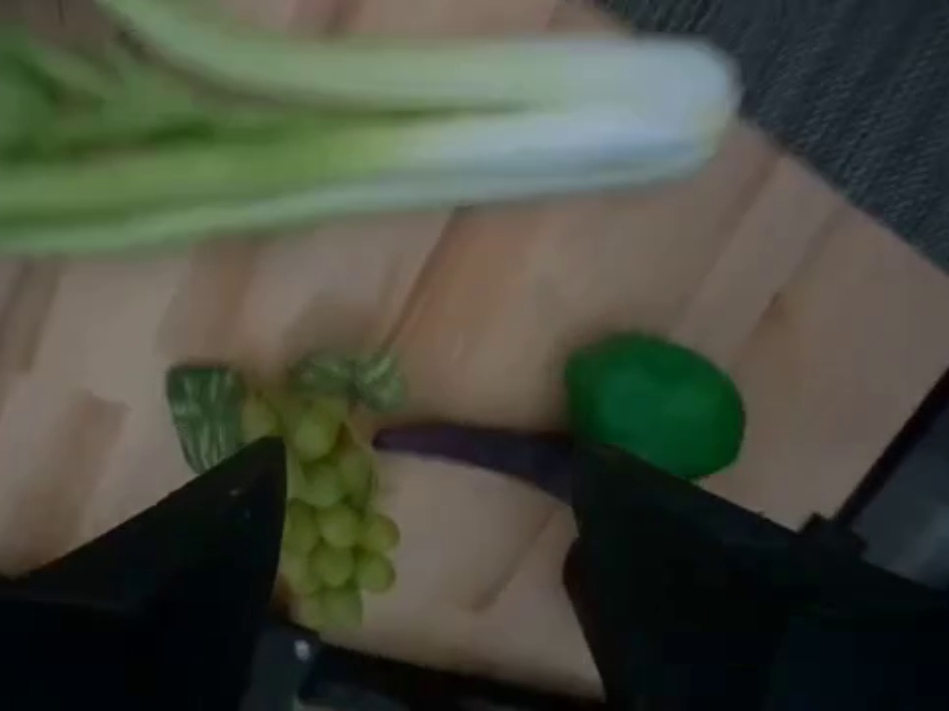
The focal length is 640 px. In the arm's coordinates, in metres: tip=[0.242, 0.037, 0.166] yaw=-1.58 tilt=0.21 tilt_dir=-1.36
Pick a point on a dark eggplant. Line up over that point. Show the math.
Dark eggplant: at (477, 453)
Spot straight below the gripper: (323, 285)
Offset right in the picture ≈ 0.074 m
Offset up in the picture ≈ -0.087 m
Picture right, in the arm's axes = (cos(yaw), sin(yaw)) = (cos(-1.58), sin(-1.58)) = (-0.009, -1.000)
Picture up, in the arm's axes = (-sin(yaw), cos(yaw)) = (1.000, -0.009)
Move = offset right × picture right + offset up × picture up = 0.074 × (-0.009, -1.000) + (-0.087) × (1.000, -0.009) = (-0.088, -0.073) m
New position = tip + move = (0.242, 0.037) + (-0.088, -0.073) = (0.154, -0.036) m
Distance to move = √((-0.088)² + (-0.073)²) = 0.114 m
Lined up already (within 0.02 m)? 0.114 ≥ 0.02, so no
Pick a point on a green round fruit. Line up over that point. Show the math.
Green round fruit: at (655, 403)
Spot straight below the gripper: (323, 285)
Offset right in the picture ≈ 0.145 m
Offset up in the picture ≈ -0.054 m
Picture right, in the arm's axes = (cos(yaw), sin(yaw)) = (cos(-1.58), sin(-1.58)) = (-0.009, -1.000)
Picture up, in the arm's axes = (-sin(yaw), cos(yaw)) = (1.000, -0.009)
Move = offset right × picture right + offset up × picture up = 0.145 × (-0.009, -1.000) + (-0.054) × (1.000, -0.009) = (-0.055, -0.145) m
New position = tip + move = (0.242, 0.037) + (-0.055, -0.145) = (0.187, -0.108) m
Distance to move = √((-0.055)² + (-0.145)²) = 0.155 m
Lined up already (within 0.02 m)? 0.155 ≥ 0.02, so no
